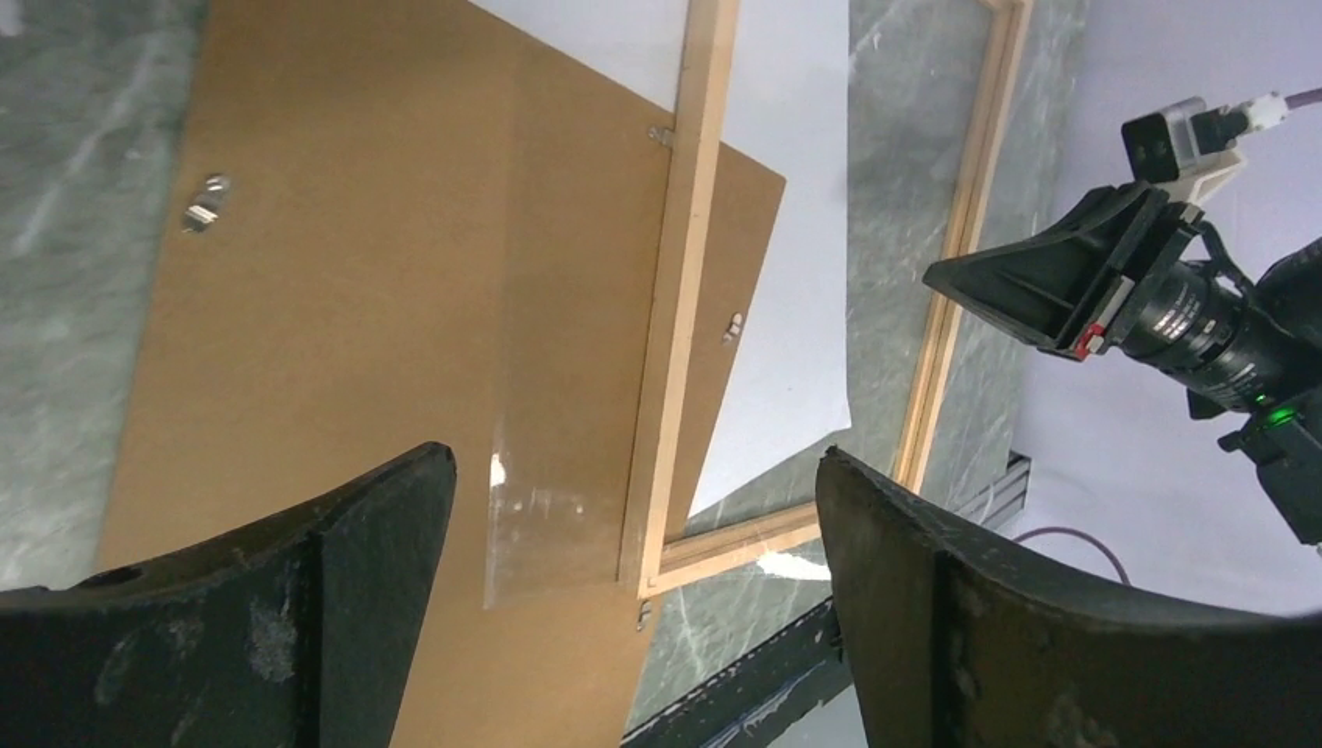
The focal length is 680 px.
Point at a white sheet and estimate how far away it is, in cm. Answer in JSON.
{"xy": [786, 116], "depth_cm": 41.1}
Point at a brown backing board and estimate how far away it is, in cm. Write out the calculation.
Position in the image: (438, 159)
Edge pixels: (139, 361), (638, 382)
Span in pixels = sqrt((638 - 139)**2 + (382 - 361)**2) = 499 px
Actual span ~ 22.7 cm
Depth = focal length * actual span / span in pixels = 680 * 22.7 / 499 = 30.9 cm
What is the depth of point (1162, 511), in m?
0.74
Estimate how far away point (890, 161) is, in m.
0.49
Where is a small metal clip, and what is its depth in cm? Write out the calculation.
Position in the image: (205, 209)
Edge pixels: (189, 231), (225, 178)
Span in pixels = sqrt((225 - 189)**2 + (231 - 178)**2) = 64 px
Actual span ~ 2.3 cm
Depth = focal length * actual span / span in pixels = 680 * 2.3 / 64 = 24.4 cm
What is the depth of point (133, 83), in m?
0.22
